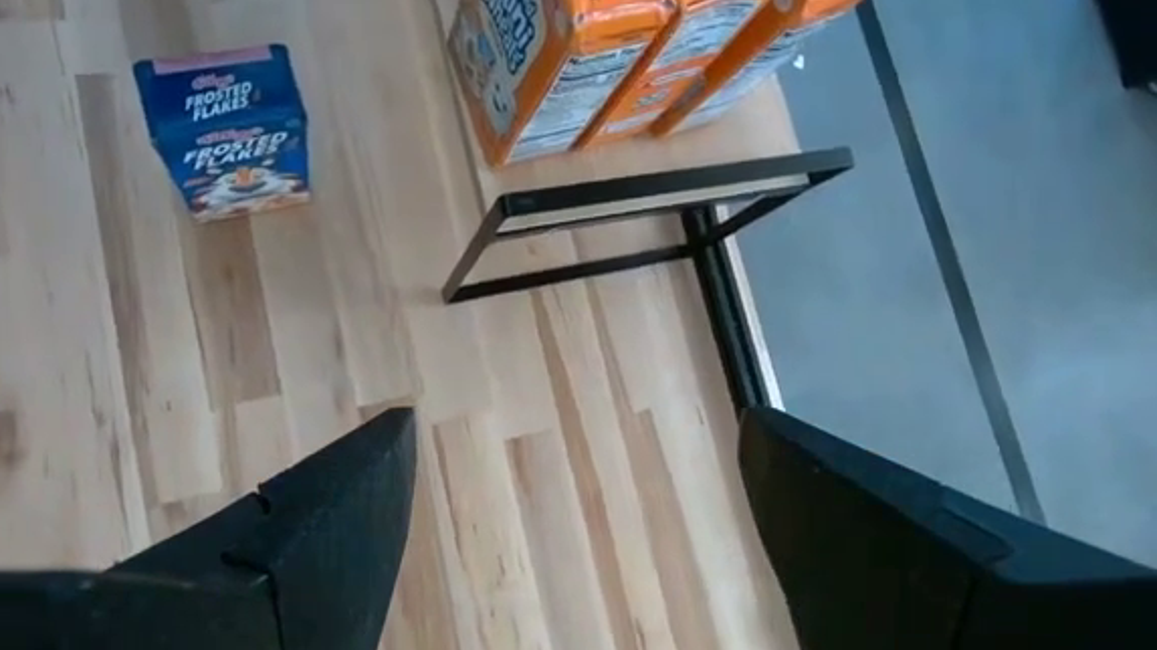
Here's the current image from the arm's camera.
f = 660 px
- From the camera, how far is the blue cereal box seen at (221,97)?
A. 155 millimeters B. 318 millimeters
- B.
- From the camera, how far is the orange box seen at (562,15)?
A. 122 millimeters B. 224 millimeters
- B.
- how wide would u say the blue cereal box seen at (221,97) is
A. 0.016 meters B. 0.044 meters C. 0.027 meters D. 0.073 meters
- D.
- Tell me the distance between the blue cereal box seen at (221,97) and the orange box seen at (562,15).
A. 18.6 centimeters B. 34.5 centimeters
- A.
